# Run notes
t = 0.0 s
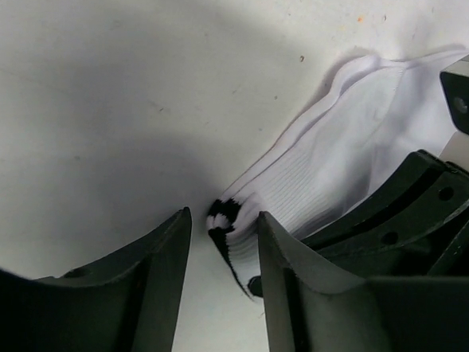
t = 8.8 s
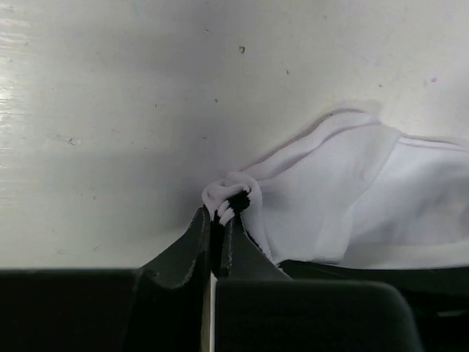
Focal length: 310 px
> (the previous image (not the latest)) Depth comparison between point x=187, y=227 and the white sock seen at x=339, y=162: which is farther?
white sock seen at x=339, y=162
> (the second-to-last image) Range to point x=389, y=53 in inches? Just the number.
7.4
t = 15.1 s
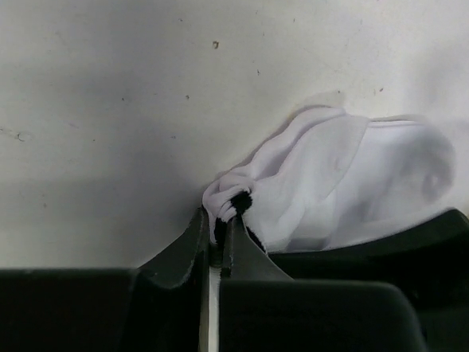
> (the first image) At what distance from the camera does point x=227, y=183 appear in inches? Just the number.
6.3
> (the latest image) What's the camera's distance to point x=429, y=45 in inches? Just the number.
8.0
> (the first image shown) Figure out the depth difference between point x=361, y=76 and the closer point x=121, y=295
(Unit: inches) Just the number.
4.7
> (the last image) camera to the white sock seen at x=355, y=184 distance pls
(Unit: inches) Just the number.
8.5
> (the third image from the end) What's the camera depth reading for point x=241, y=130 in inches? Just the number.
5.9
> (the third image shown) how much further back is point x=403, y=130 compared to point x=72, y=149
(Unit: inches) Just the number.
4.4
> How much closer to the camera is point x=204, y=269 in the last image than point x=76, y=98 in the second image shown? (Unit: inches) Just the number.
1.3
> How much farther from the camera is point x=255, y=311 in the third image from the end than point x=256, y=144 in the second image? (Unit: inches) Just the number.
2.8
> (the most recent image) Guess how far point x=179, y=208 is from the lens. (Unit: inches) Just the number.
5.8
